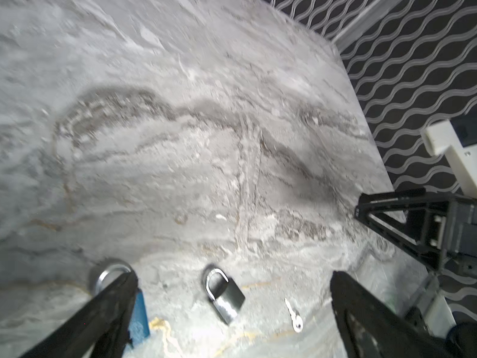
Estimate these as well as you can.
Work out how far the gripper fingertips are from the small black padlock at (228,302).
It's 145 mm.

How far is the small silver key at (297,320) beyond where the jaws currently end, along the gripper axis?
Still 93 mm.

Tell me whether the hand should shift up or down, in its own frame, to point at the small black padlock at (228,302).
It's down.

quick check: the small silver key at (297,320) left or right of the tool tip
It's right for the small silver key at (297,320).

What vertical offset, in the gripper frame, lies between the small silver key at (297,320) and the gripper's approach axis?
Moving 198 mm down aligns it.

